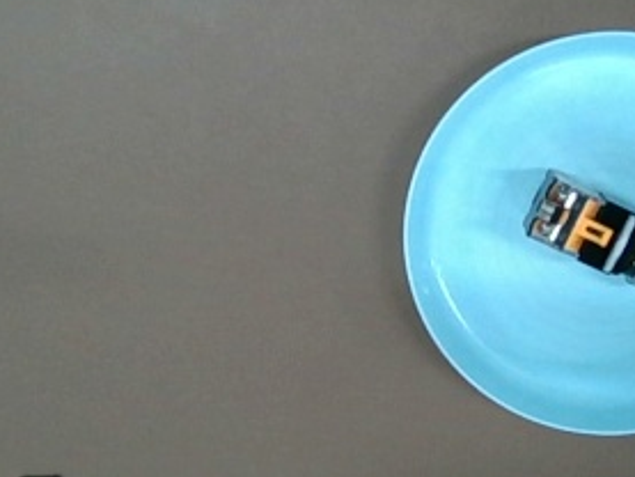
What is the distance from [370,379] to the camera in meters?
0.445

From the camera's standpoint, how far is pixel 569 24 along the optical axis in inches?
15.61

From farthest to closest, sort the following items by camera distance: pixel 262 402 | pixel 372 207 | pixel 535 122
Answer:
pixel 262 402
pixel 372 207
pixel 535 122

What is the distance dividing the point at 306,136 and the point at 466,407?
154 millimetres

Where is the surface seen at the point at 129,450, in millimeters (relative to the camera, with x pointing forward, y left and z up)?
(477, 97, -110)

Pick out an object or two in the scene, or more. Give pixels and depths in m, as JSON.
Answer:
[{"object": "orange switch", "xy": [606, 232], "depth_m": 0.374}, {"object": "blue plate", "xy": [514, 319], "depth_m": 0.423}]

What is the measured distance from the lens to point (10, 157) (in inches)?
18.10

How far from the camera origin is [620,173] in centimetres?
40.1

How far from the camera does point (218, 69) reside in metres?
0.431

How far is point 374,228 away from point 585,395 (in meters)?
0.128

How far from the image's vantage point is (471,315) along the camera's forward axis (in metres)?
0.424

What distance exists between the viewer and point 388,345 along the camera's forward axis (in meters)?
0.440

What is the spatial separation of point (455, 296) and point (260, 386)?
110 millimetres

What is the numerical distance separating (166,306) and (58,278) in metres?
0.058

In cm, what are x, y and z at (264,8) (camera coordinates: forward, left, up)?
(42.1, 2.4, 11.0)

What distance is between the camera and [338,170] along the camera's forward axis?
0.429 metres

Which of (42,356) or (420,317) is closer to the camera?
(420,317)

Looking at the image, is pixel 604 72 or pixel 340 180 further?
pixel 340 180
